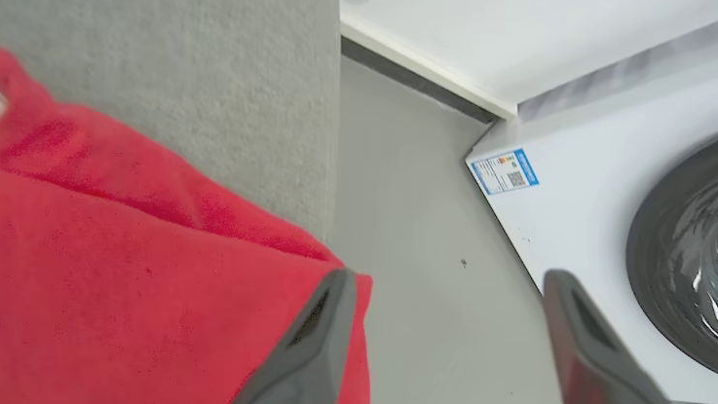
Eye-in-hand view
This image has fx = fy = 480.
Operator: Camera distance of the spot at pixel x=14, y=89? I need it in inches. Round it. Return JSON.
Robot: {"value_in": 7}
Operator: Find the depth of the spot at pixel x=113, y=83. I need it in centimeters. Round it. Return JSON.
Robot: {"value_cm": 20}
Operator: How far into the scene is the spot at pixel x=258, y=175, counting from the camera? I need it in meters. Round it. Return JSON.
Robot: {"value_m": 0.26}
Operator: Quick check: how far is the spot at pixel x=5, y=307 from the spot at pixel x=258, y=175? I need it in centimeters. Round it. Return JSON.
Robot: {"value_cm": 12}
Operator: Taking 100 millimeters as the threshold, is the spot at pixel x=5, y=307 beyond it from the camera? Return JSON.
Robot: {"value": true}
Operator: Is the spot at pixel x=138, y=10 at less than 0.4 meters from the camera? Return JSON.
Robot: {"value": true}
